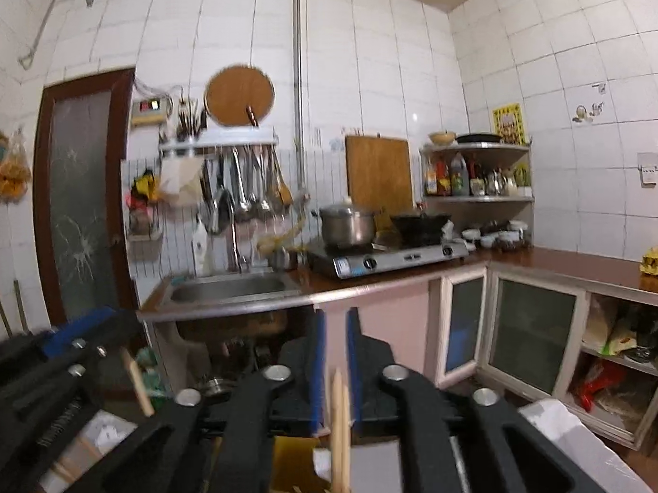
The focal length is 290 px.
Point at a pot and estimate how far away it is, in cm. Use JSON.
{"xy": [347, 224], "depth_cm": 120.5}
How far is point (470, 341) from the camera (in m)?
1.333
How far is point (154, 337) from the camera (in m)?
0.769
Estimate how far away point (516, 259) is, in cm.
127.0
